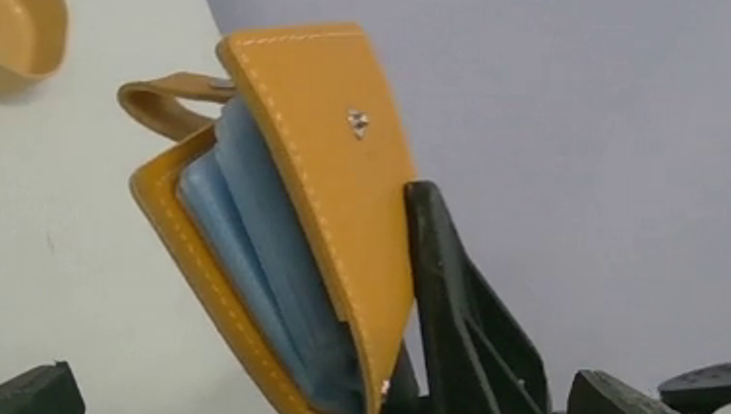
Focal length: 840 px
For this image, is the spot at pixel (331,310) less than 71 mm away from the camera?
nope
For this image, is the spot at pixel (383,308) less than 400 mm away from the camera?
yep
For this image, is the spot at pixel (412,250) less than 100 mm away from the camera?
nope
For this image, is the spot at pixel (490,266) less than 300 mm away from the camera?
nope
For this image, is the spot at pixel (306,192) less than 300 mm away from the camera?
yep
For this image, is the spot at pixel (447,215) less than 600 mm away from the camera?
yep
